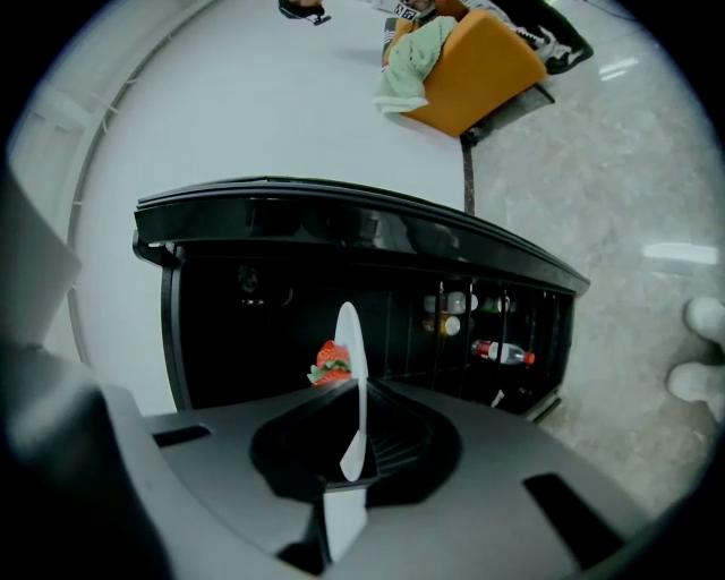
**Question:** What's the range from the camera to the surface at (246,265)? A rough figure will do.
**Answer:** 18 centimetres

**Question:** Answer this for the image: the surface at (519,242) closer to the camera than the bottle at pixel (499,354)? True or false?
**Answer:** True

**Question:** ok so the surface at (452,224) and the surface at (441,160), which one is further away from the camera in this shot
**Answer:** The surface at (441,160)

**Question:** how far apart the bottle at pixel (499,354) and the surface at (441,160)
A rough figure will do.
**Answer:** 100 centimetres

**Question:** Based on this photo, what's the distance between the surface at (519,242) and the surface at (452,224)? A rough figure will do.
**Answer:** 12 centimetres

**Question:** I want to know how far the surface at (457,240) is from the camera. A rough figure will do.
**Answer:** 16 centimetres

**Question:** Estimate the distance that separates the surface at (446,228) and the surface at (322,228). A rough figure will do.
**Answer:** 12 centimetres

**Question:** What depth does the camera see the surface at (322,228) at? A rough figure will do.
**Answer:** 13 centimetres

